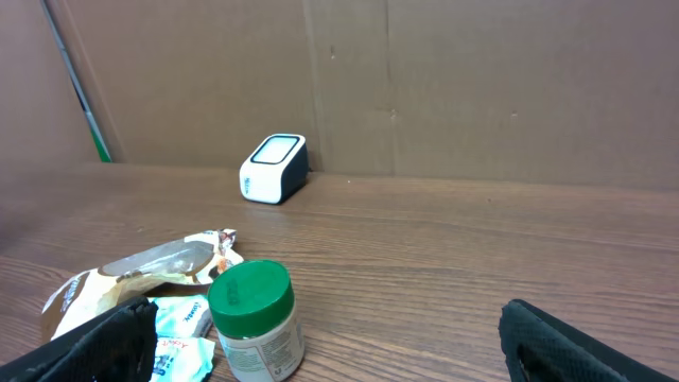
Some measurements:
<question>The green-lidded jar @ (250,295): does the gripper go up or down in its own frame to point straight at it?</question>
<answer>down</answer>
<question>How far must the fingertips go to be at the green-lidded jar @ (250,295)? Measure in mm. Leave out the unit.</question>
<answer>187</answer>
